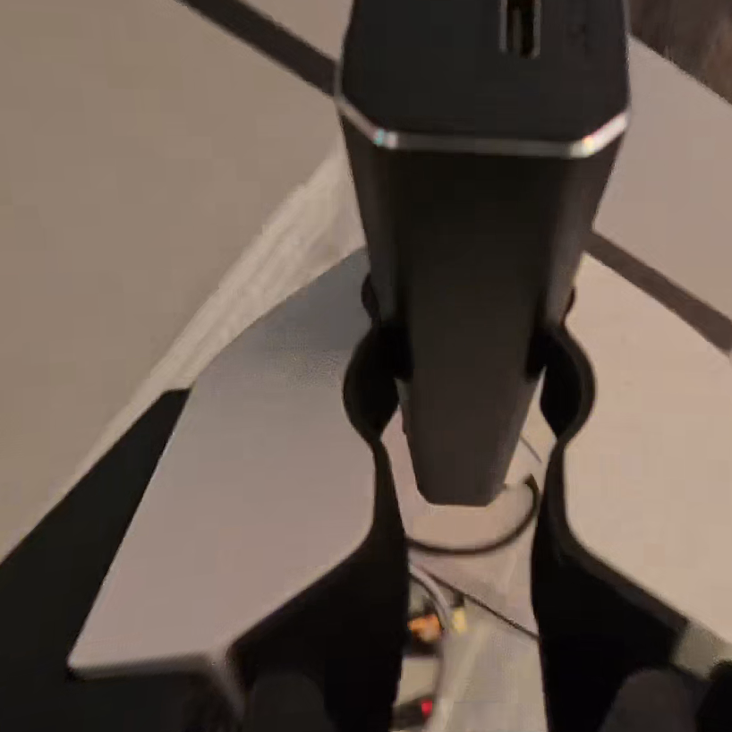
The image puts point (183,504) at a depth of 8.4 cm.
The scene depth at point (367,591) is 7.5 cm.
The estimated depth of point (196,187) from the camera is 41.2 cm.
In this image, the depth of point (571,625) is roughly 7.5 cm.
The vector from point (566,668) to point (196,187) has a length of 32.1 cm.
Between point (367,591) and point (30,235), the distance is 37.2 cm.
